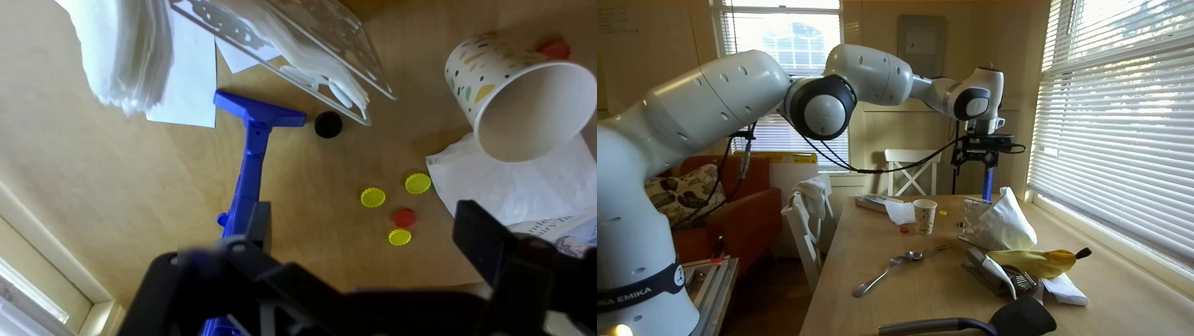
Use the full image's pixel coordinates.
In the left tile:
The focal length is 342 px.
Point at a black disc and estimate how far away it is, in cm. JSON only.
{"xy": [328, 125], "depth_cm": 38.5}
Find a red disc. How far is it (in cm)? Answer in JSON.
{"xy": [405, 218], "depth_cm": 48.5}
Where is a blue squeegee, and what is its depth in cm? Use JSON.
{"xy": [252, 172], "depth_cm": 29.6}
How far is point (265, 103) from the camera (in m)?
0.366
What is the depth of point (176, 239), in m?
0.506
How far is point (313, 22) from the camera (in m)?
0.205
